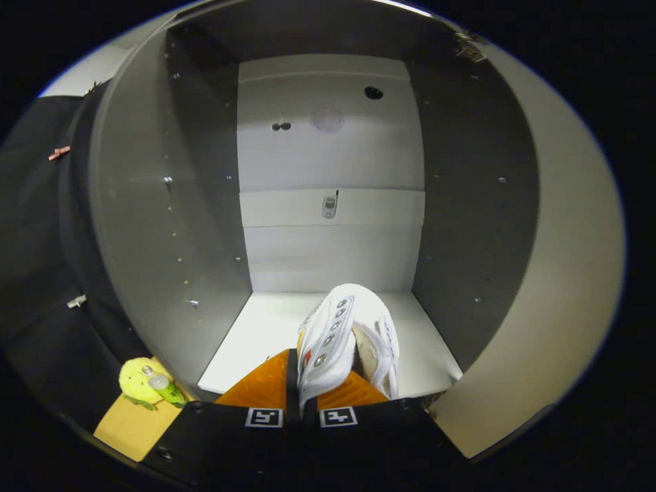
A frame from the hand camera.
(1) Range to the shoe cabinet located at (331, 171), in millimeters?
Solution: 372 millimeters
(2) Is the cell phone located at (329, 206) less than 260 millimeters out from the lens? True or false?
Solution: false
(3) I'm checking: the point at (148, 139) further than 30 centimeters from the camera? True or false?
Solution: false
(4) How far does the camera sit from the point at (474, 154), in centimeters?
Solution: 21.8 centimeters
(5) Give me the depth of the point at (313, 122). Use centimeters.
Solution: 34.4 centimeters
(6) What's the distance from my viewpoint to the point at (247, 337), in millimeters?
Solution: 286 millimeters
